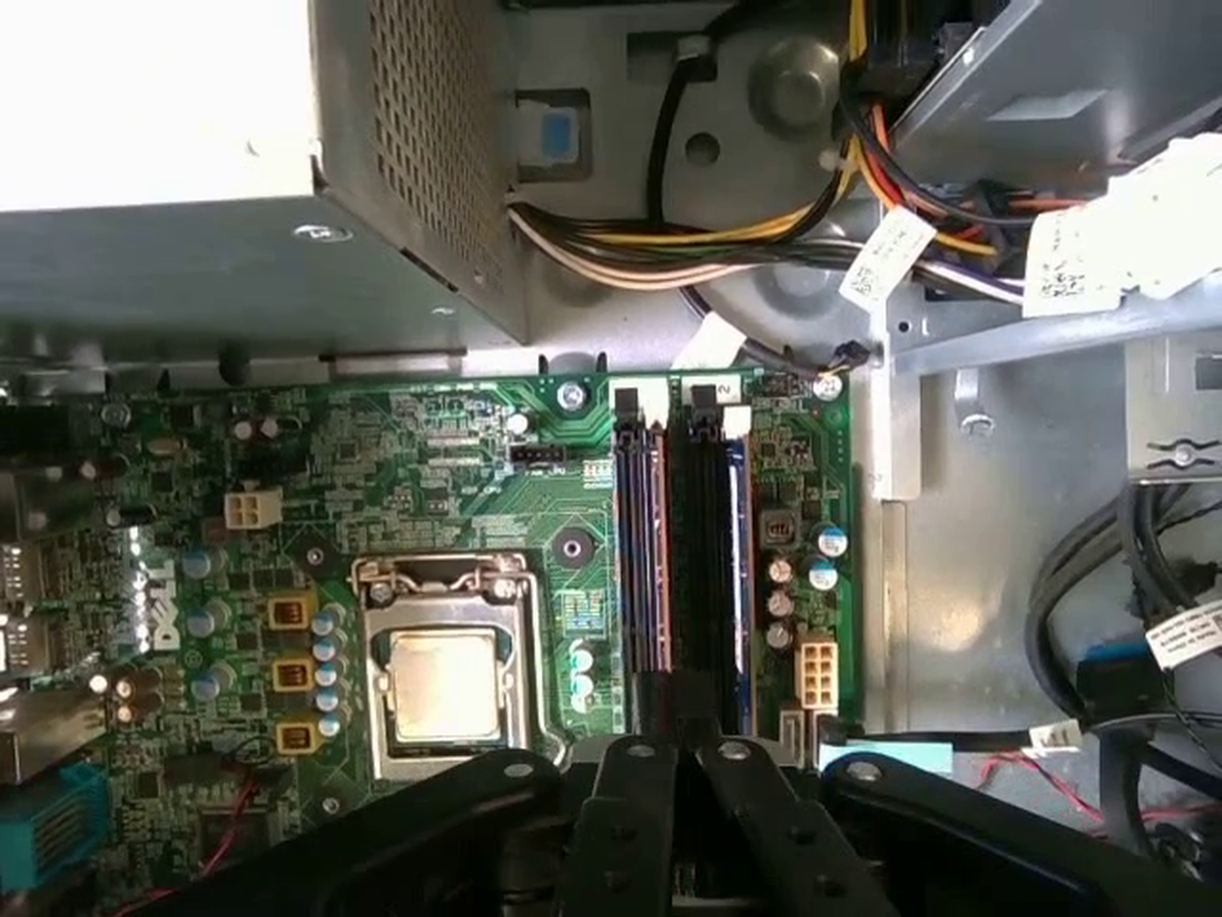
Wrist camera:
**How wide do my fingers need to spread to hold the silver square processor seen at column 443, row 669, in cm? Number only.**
3.0

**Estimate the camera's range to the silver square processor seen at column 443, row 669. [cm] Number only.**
21.5

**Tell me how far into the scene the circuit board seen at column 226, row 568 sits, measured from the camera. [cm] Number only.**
22.0

